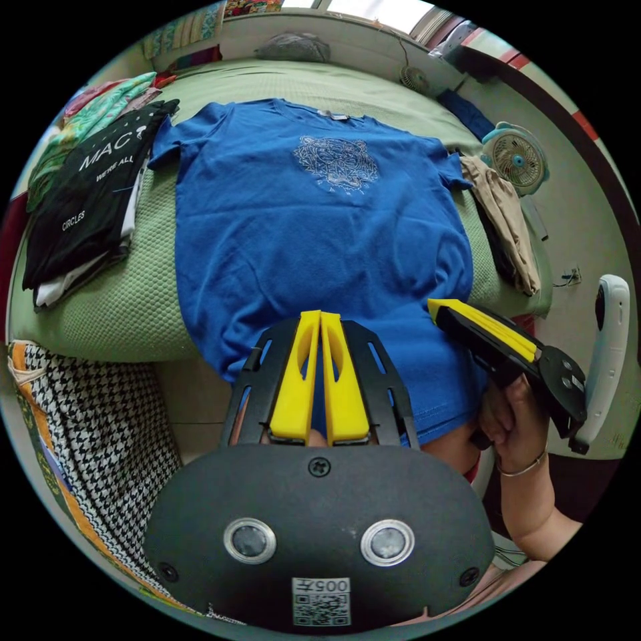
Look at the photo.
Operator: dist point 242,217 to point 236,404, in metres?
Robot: 0.228 metres
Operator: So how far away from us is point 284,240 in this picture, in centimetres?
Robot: 21.4 centimetres
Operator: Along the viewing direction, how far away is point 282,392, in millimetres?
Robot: 75 millimetres
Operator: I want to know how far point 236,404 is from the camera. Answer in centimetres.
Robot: 6.9 centimetres
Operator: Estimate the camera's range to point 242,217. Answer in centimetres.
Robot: 20.3 centimetres
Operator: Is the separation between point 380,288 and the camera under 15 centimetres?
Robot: No
